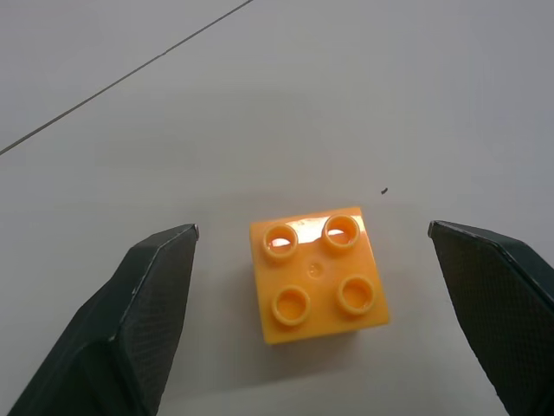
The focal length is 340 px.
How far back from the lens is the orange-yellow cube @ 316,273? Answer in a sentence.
The depth is 3.9 inches.
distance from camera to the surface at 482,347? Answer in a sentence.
It's roughly 3.0 inches from the lens.
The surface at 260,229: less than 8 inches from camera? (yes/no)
yes
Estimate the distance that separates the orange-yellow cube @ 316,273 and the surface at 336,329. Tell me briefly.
Estimated: 0.6 inches.
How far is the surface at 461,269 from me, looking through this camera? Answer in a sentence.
Its depth is about 3.3 inches.
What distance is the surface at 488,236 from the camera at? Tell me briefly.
3.1 inches from the camera.
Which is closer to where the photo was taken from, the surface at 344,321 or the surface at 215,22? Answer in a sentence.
I'd say the surface at 344,321.
